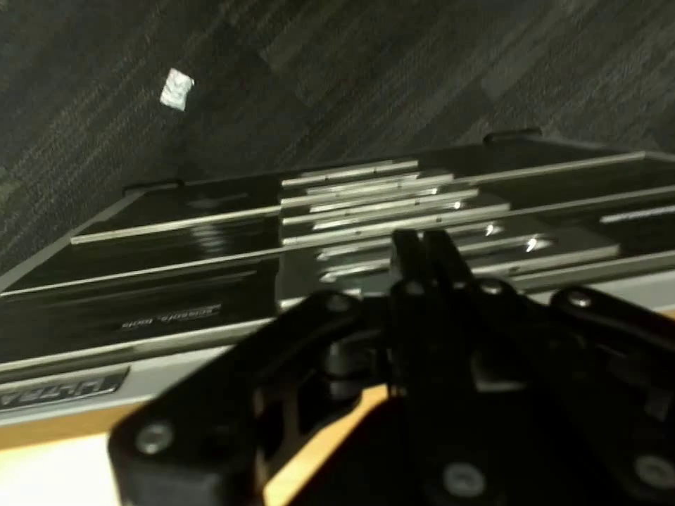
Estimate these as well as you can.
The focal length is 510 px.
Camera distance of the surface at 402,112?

Roughly 1034 millimetres.

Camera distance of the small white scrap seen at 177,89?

Roughly 981 millimetres.

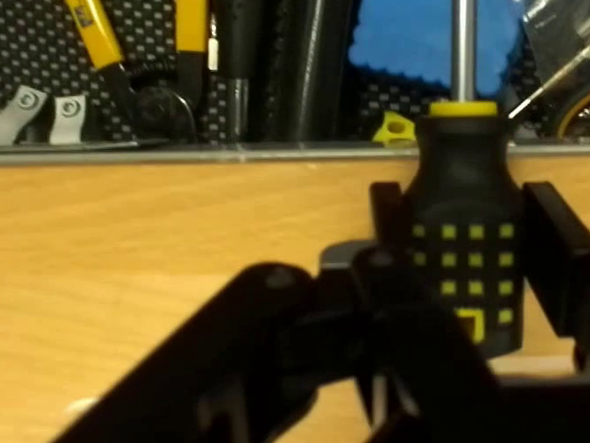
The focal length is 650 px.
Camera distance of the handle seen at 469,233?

Roughly 151 millimetres.

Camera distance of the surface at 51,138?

Roughly 294 millimetres.

